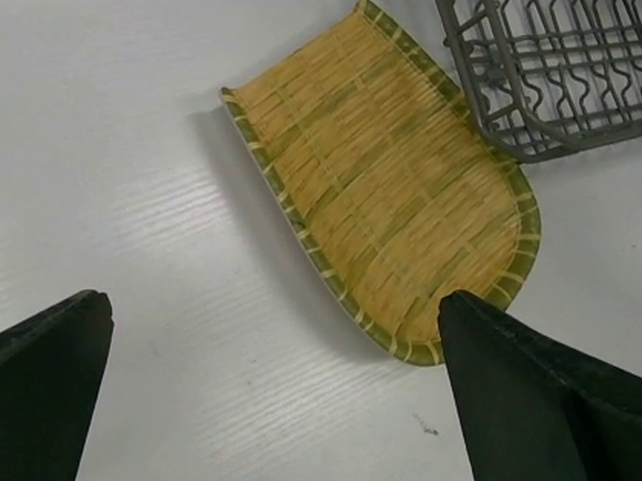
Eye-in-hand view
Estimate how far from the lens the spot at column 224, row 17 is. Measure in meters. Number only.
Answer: 0.361
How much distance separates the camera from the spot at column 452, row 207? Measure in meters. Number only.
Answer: 0.405
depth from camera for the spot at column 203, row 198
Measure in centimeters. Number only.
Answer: 33.6
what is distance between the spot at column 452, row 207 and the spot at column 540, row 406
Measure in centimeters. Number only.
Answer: 32.2
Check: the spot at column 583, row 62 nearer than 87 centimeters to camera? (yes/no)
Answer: yes
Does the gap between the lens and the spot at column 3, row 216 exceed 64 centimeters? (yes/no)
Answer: no
